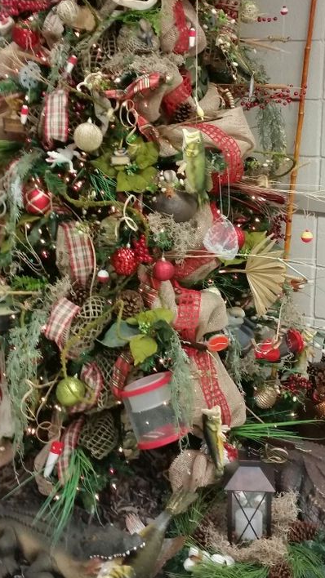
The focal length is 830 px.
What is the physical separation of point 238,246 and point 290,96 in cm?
92

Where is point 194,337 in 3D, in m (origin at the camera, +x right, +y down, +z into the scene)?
(0.09, 0.13, 2.21)

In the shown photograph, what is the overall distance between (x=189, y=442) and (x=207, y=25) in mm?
1169

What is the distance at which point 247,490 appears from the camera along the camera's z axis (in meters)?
2.20

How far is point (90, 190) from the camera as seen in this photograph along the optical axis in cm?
212

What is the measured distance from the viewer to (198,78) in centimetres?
231

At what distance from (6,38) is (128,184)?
0.59m

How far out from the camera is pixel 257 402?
2.50m

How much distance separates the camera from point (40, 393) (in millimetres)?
2222

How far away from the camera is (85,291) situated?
215cm

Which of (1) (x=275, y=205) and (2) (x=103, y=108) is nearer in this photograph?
(2) (x=103, y=108)

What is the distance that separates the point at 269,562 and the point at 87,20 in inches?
57.1

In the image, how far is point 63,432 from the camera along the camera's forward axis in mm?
2272

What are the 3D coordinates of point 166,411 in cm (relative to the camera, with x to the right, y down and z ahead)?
(1, 30, 207)

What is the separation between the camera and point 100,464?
93.2 inches

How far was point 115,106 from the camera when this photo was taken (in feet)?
6.73

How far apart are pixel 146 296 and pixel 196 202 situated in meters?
0.27

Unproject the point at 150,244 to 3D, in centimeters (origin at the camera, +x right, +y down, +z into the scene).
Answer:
(-3, -11, 210)

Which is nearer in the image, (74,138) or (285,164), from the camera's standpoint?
(74,138)

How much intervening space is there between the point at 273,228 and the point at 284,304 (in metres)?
0.24
